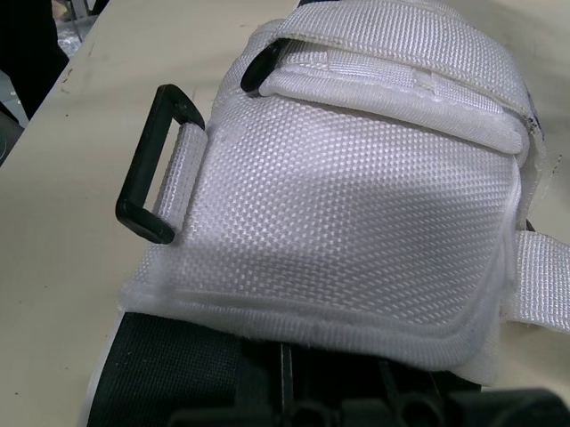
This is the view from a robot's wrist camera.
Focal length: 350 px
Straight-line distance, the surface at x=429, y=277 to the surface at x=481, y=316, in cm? The distance separating the surface at x=429, y=277 and the surface at x=481, y=316 is roughly 1.5 centimeters.
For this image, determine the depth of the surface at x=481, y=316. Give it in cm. In camera coordinates, the surface at x=481, y=316 has a depth of 6.9 centimeters.
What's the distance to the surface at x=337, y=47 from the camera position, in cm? From the lens, the surface at x=337, y=47 is about 8.0 centimeters away.
